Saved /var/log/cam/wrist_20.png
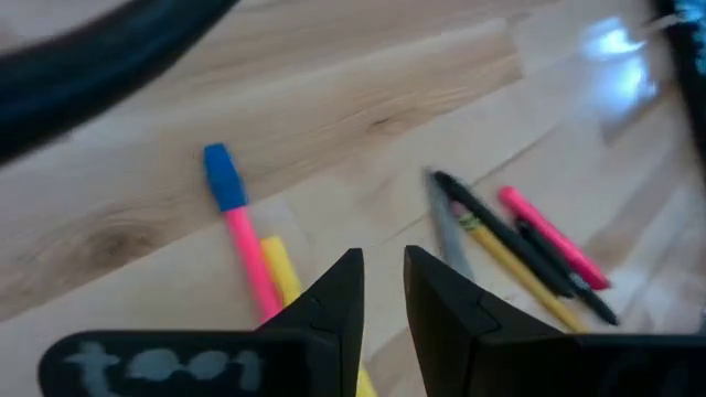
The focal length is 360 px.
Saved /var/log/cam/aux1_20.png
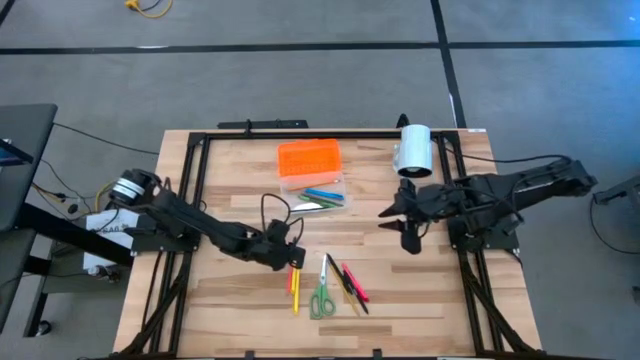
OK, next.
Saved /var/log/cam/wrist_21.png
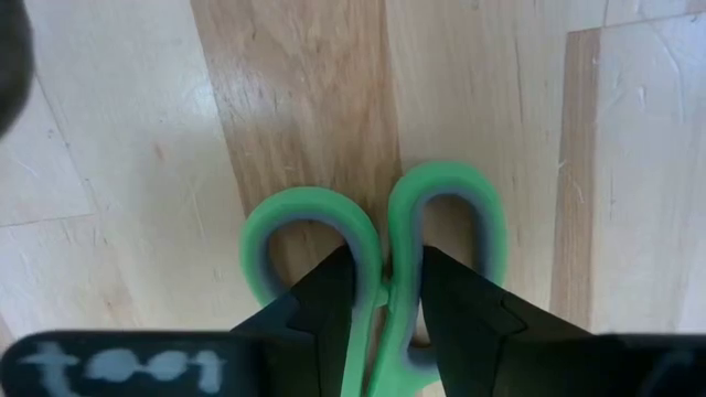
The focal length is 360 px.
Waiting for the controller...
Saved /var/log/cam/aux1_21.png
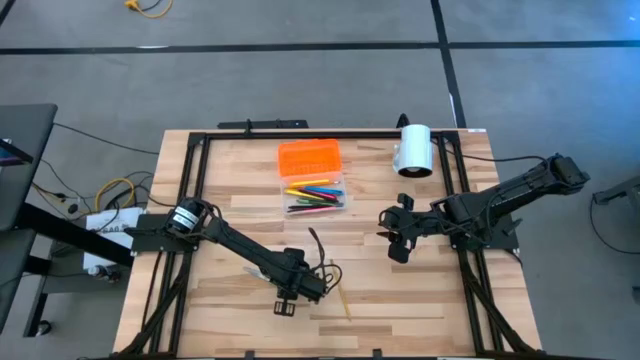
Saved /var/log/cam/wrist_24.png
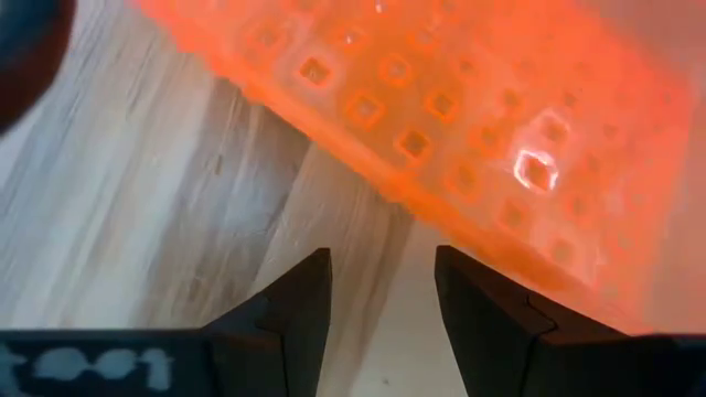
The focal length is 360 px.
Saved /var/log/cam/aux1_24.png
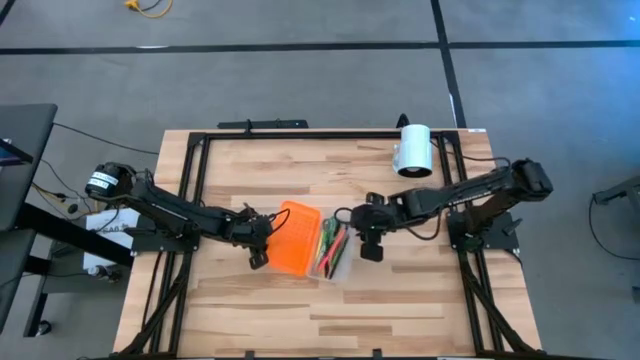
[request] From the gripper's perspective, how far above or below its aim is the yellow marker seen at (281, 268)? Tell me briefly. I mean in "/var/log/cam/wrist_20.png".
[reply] 18 mm down relative to the gripper axis.
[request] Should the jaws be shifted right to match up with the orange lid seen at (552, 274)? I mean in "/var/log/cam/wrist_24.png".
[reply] Yep
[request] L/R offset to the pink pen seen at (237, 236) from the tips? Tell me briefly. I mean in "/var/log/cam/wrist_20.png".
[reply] Just about 55 mm to the left.
